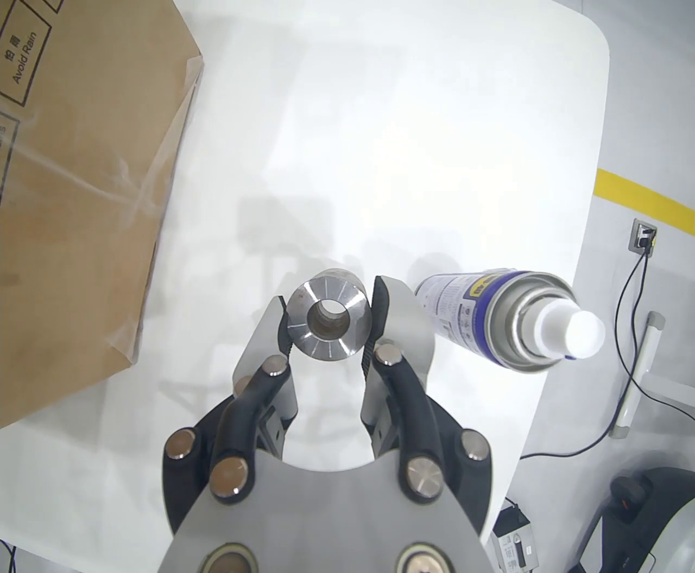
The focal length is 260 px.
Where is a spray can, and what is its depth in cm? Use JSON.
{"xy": [484, 319], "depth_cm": 11.2}
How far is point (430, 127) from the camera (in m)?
0.187
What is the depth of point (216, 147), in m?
0.187
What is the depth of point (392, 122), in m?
0.186
